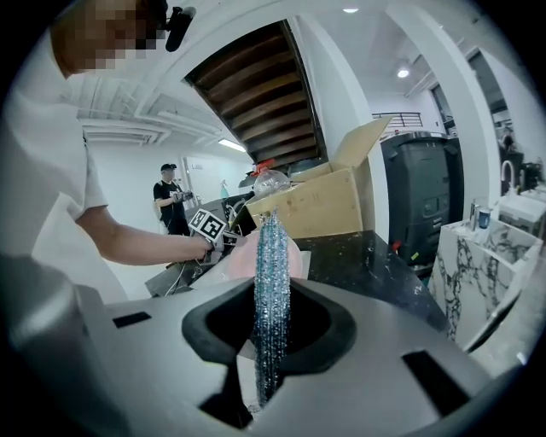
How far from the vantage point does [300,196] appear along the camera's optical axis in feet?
1.821

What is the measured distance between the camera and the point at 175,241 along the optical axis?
0.298m

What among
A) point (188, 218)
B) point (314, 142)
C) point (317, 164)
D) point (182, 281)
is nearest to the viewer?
point (182, 281)

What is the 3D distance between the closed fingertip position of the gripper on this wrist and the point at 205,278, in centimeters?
46.4

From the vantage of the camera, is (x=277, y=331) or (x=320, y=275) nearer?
(x=277, y=331)

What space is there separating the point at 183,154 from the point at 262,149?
1.680 metres

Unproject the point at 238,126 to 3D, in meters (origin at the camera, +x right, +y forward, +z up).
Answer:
(-0.535, 1.711, 1.358)

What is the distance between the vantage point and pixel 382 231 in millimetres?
667

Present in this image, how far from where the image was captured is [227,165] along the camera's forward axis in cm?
341.1

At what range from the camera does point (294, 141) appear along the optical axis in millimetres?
2046

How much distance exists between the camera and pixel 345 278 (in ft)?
0.979

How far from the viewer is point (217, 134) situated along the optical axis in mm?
2386

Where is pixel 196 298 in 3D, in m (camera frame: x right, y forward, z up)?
(-0.046, 0.063, -0.049)

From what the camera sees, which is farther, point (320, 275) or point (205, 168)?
point (205, 168)

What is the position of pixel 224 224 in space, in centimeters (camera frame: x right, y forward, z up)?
(-14.5, 36.9, -2.8)

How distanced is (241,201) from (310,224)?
68.1cm

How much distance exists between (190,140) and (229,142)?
88.7cm

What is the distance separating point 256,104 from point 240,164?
2608 millimetres

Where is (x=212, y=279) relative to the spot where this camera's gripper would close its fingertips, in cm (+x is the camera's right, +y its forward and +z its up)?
(-22.4, 32.3, -18.8)

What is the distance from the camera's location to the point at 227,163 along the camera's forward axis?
342.0cm

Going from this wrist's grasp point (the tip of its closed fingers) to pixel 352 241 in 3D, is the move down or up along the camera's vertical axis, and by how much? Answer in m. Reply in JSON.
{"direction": "down", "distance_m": 0.053}

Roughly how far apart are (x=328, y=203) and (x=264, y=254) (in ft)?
1.683

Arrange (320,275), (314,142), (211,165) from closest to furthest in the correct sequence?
(320,275), (314,142), (211,165)

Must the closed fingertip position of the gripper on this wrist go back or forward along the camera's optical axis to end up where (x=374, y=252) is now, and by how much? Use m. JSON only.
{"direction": "forward", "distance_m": 0.250}

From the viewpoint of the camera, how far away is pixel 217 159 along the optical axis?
10.138ft

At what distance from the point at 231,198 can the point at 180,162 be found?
85.40 inches

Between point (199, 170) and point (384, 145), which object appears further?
point (199, 170)
